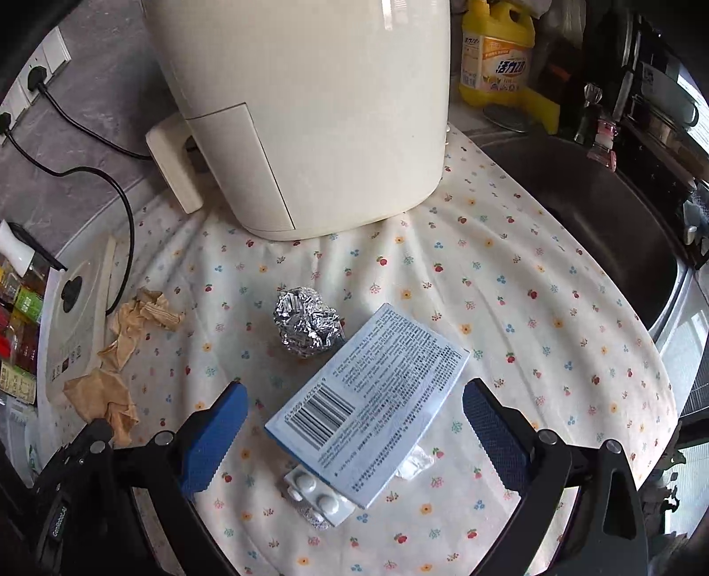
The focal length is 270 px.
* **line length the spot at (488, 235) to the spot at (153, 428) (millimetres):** 330
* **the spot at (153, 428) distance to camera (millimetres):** 166
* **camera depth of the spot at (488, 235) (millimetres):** 206
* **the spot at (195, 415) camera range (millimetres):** 78
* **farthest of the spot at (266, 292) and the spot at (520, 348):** spot at (266, 292)
